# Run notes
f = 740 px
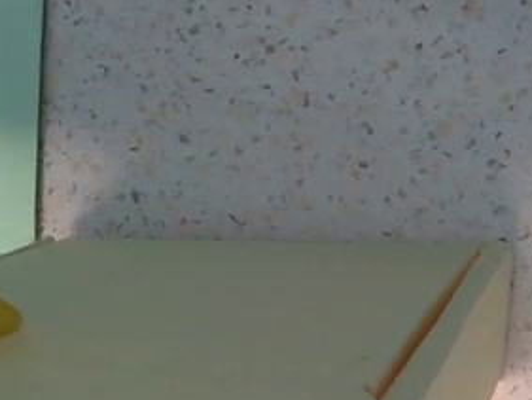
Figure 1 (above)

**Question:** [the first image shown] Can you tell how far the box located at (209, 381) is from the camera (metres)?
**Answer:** 0.118 m

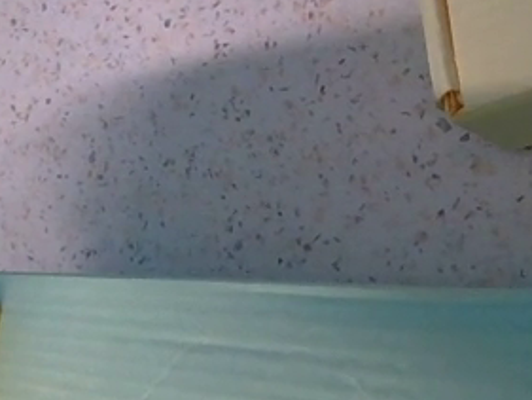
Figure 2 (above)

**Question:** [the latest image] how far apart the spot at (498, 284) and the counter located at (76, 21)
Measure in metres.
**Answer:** 0.209 m

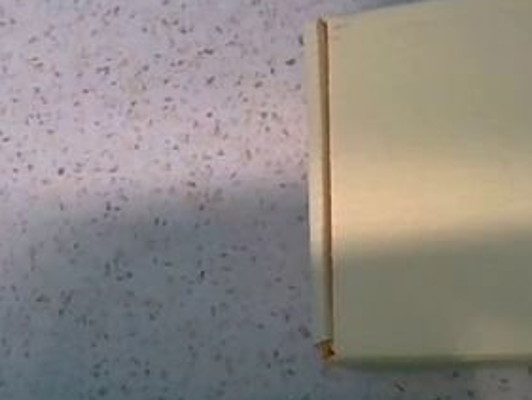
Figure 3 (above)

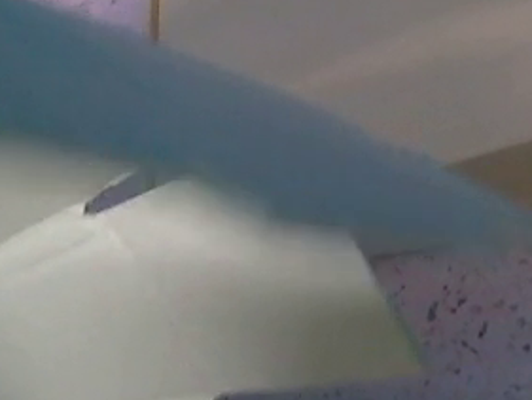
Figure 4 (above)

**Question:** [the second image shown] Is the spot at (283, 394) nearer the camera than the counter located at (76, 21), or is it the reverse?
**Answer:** The spot at (283, 394)

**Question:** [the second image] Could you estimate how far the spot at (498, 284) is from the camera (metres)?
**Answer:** 0.201 m

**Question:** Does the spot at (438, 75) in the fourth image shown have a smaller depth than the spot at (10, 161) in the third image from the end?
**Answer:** Yep

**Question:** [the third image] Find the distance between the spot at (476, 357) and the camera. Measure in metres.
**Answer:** 0.195 m

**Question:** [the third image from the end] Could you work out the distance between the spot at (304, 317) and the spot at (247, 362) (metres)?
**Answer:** 0.013 m

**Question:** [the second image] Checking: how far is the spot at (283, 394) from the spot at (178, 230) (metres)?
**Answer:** 0.162 m

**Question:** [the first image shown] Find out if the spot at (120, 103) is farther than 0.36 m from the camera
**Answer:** Nope

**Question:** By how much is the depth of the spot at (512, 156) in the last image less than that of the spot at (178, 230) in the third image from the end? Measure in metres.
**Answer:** 0.097 m

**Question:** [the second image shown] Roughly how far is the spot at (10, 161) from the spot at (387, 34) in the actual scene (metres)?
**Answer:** 0.194 m

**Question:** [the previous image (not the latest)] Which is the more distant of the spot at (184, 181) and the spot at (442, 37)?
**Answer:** The spot at (184, 181)

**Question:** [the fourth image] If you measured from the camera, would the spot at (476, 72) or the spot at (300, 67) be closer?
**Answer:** The spot at (476, 72)

